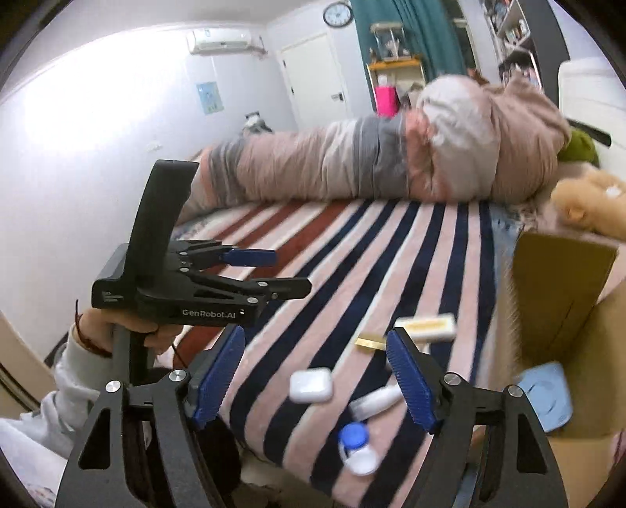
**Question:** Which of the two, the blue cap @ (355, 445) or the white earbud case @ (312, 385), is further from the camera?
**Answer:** the white earbud case

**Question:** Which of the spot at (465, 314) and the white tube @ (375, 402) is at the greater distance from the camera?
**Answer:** the spot at (465, 314)

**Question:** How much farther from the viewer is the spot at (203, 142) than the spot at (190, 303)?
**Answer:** approximately 2046 mm

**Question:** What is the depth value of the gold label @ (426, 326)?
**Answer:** approximately 290 mm

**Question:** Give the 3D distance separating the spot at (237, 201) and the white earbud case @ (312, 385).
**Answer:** approximately 799 mm

